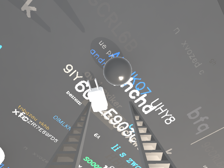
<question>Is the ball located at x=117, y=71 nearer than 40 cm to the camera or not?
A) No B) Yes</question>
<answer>B</answer>
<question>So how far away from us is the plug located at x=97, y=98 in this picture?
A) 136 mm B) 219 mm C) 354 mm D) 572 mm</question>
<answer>B</answer>
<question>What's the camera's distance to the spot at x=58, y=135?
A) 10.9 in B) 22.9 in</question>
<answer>A</answer>
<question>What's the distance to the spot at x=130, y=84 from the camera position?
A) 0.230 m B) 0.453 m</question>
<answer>A</answer>
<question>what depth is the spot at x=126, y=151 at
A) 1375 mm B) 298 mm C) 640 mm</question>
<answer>B</answer>
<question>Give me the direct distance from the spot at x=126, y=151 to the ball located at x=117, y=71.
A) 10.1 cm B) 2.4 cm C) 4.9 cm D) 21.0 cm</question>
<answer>D</answer>
